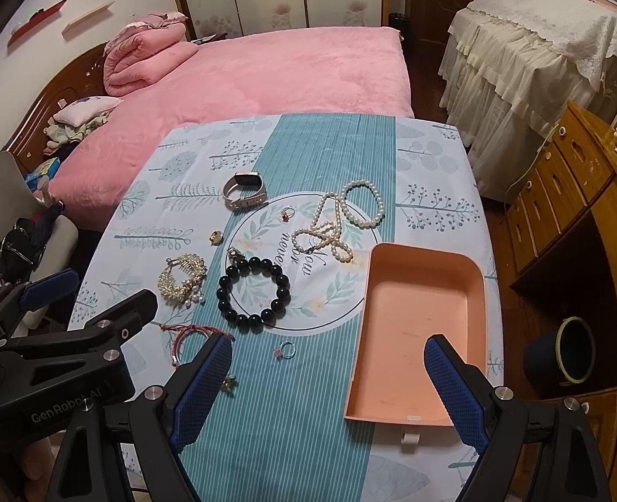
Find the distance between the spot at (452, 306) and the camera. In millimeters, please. roughly 272 mm
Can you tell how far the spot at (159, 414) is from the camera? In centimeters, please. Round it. roughly 6 cm
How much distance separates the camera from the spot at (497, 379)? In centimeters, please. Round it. roughly 22 cm
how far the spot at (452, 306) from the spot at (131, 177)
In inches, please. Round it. roughly 38 in
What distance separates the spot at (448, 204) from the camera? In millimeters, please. roughly 350 mm
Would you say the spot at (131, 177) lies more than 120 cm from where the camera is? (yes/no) no
